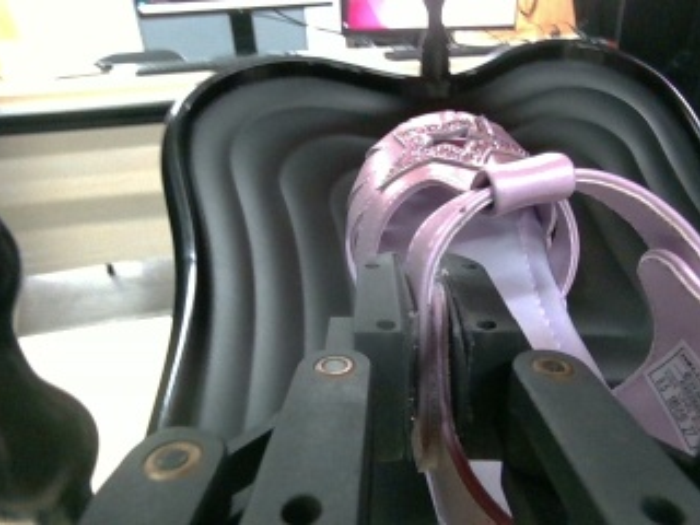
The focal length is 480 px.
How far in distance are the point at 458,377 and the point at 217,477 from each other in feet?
0.144

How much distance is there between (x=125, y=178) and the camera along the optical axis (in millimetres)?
1364

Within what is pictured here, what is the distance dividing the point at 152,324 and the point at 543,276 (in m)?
0.375

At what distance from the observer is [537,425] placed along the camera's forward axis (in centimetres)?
6.2

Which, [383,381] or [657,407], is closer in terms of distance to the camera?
[383,381]

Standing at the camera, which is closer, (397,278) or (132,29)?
(397,278)

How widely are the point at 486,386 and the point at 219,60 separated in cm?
178.0

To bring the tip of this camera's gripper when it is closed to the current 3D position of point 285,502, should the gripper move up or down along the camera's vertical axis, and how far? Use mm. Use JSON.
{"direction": "down", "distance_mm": 18}

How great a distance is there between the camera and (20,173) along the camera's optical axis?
131.2cm

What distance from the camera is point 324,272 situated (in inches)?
7.84

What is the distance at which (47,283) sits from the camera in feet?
6.025

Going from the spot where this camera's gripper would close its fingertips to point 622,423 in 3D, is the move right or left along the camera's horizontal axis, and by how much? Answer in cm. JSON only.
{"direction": "right", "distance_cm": 1.9}

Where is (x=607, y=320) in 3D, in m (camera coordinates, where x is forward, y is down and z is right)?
(0.196, 0.025, 0.109)

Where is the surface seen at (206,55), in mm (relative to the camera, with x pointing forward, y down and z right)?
(1690, -728, -501)

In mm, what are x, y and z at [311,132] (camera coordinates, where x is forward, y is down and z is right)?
(243, -66, -19)

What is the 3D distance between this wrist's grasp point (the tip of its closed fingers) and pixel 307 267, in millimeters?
93

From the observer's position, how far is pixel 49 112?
993 millimetres

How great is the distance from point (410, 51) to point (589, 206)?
4.783 feet

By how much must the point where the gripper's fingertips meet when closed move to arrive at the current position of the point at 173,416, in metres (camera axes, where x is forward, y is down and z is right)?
(0.040, 0.041, -0.071)

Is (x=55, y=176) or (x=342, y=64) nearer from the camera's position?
(x=342, y=64)

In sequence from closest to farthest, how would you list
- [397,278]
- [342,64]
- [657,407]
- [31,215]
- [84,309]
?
[397,278] → [657,407] → [342,64] → [31,215] → [84,309]

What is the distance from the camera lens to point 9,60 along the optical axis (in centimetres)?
174.1

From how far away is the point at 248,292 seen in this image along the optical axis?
0.192 metres

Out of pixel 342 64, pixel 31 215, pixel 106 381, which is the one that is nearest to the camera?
pixel 342 64

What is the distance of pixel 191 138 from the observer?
0.781ft

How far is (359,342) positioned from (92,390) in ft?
1.175

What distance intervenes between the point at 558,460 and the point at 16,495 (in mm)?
68
